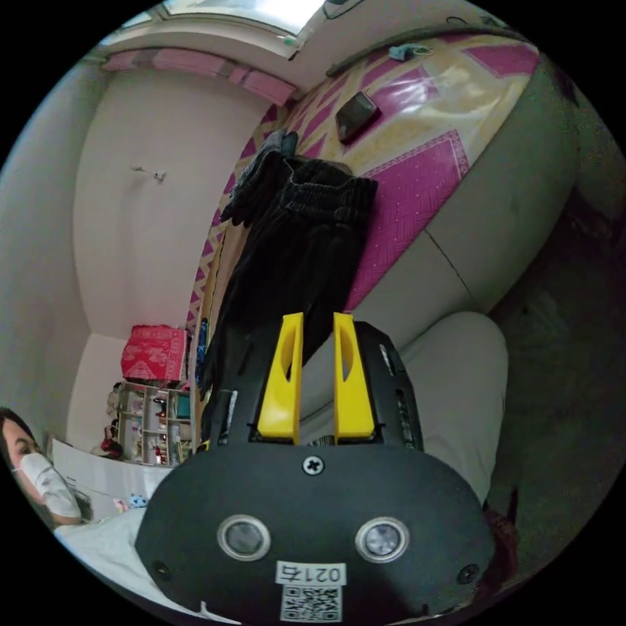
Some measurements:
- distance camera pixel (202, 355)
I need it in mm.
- Estimated at 1157 mm.
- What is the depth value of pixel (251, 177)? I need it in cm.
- Pixel (251, 177) sits about 60.2 cm away.
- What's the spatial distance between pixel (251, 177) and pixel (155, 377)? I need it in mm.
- roughly 3365 mm
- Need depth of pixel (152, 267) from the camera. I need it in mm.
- It's roughly 2297 mm from the lens.
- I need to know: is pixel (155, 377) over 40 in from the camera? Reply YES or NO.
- YES.
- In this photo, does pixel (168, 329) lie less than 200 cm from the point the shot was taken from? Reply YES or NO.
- NO.
